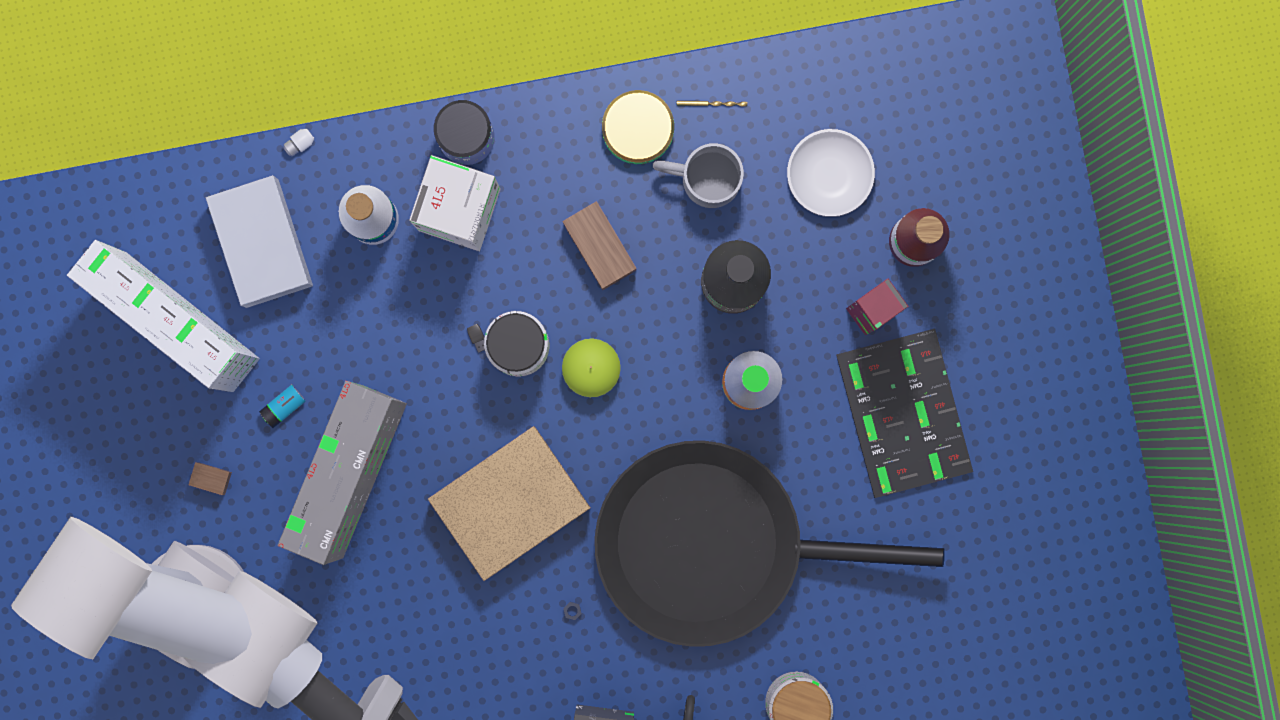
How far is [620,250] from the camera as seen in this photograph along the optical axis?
4386 millimetres

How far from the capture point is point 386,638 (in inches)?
174.27

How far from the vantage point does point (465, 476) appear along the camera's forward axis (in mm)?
4369

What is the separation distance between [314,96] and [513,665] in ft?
3.417

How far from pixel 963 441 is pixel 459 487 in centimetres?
59.3

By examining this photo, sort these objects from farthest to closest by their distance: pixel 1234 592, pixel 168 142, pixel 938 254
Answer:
pixel 168 142
pixel 938 254
pixel 1234 592

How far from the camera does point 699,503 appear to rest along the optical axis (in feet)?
14.525

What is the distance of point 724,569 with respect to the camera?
4.425 meters

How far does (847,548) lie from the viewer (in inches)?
172.29

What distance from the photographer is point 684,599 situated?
14.515ft

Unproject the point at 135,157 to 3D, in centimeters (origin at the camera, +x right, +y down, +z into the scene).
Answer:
(-59.4, -23.8, 444.1)

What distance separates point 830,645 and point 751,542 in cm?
15.2

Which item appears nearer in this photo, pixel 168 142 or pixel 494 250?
pixel 494 250

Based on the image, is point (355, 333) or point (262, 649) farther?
point (355, 333)

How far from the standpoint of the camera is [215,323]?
4430 millimetres

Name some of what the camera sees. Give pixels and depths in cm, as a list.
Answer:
- box (342,474): 414.7 cm
- block (599,245): 438.6 cm

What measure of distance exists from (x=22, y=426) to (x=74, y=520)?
60.9cm

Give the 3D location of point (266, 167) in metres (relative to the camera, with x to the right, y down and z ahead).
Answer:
(-0.440, -0.227, 4.441)
